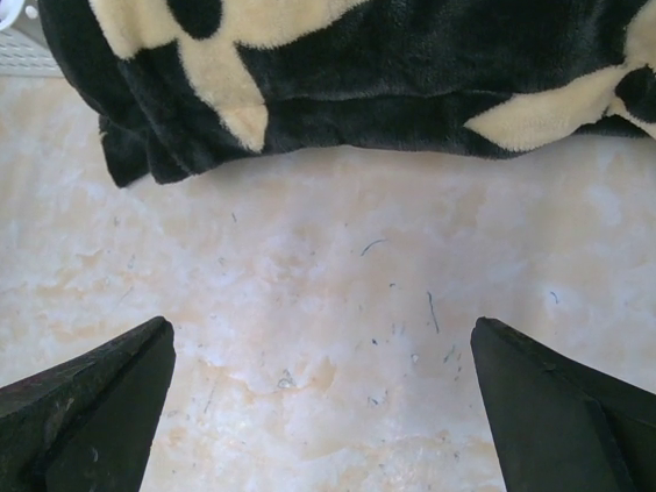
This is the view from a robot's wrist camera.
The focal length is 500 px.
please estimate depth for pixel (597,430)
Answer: 79 millimeters.
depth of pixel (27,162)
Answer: 445 millimeters.
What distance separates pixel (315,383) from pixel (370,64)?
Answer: 185 millimeters.
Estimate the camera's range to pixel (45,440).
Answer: 82 millimeters.
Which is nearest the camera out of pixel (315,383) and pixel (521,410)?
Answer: Pixel (521,410).
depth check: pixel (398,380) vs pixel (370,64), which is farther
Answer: Pixel (398,380).
